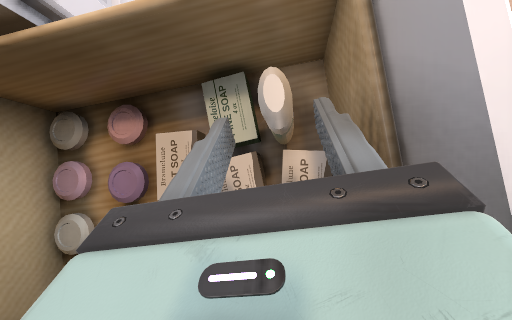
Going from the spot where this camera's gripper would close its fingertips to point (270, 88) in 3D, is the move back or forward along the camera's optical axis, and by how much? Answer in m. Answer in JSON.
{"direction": "forward", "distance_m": 0.021}

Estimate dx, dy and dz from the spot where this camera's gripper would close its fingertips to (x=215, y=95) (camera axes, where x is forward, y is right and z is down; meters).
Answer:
(0.123, -0.064, -0.054)

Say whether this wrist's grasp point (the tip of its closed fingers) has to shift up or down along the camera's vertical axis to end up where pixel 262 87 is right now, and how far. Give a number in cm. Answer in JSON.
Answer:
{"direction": "up", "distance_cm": 3.4}

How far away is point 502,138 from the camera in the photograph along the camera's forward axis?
0.272 ft

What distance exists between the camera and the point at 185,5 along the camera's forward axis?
0.197 meters

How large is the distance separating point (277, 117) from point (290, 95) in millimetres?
24

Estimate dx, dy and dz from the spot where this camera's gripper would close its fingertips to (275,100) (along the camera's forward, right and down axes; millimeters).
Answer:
(19, 4, -22)

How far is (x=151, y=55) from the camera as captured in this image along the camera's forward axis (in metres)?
0.261

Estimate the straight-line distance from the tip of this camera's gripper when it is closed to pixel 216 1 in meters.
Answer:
0.113

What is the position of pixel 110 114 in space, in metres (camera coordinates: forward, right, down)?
(0.366, -0.223, -0.070)

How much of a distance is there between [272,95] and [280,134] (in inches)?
1.85

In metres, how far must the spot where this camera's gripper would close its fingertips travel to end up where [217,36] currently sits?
0.126

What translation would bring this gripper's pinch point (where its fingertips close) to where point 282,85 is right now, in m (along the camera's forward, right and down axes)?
(0.019, 0.010, -0.035)

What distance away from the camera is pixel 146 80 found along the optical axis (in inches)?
12.44

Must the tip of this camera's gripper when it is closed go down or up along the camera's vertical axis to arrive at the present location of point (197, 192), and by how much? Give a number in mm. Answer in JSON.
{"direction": "down", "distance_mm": 44}

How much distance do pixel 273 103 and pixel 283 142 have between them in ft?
0.330

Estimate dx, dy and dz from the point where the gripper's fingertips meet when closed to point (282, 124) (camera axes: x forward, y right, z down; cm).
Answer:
(2.7, 1.1, -0.3)

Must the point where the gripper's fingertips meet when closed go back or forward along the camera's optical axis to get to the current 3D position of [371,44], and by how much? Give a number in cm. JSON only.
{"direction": "back", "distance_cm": 2.1}

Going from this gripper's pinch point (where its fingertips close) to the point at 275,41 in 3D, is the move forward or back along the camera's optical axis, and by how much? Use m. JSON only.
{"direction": "forward", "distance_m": 0.082}

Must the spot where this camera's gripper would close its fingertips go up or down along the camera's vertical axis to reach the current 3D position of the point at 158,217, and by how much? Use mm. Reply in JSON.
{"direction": "down", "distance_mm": 47}
